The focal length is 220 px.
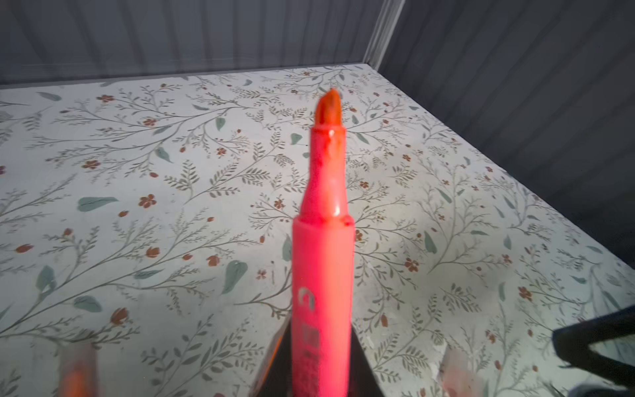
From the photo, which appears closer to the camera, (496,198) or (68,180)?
(68,180)

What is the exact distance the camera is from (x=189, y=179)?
10.78 inches

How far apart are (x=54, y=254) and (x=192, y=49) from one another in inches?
14.94

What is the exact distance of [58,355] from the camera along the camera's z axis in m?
0.159

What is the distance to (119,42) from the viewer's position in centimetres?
35.5

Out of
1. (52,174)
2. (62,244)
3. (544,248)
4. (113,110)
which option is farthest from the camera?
(544,248)

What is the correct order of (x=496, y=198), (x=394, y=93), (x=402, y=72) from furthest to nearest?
1. (x=402, y=72)
2. (x=394, y=93)
3. (x=496, y=198)

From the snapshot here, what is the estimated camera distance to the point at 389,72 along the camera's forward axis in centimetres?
68.3

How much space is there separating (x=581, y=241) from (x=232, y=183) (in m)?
0.591

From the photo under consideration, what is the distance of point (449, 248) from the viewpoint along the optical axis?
31.0 centimetres

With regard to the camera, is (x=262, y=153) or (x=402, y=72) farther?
(x=402, y=72)

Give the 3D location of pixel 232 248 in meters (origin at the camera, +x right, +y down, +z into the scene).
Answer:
(-0.091, 0.050, 0.236)

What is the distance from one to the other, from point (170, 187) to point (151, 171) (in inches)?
1.32

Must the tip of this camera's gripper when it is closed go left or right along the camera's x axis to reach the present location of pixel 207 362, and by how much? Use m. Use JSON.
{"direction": "left", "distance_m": 0.088}

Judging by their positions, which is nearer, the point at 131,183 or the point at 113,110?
the point at 131,183

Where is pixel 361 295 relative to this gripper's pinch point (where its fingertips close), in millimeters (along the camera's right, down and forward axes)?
(47, 47, 147)

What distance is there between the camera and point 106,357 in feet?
0.541

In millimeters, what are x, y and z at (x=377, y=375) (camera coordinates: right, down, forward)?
(53, 149, 200)

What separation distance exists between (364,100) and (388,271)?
38.2 cm

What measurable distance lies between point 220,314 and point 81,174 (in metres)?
0.215

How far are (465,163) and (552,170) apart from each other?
191mm

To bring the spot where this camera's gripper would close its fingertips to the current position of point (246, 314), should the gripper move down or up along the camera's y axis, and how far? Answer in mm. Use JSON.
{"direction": "down", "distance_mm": 48}

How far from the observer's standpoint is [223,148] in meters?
0.318

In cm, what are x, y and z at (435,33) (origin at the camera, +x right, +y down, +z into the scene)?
(29.2, -38.2, 55.4)

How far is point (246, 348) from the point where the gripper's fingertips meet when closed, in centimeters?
13.2

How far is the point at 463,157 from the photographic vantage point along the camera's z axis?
18.37 inches

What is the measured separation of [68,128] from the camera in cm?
27.4
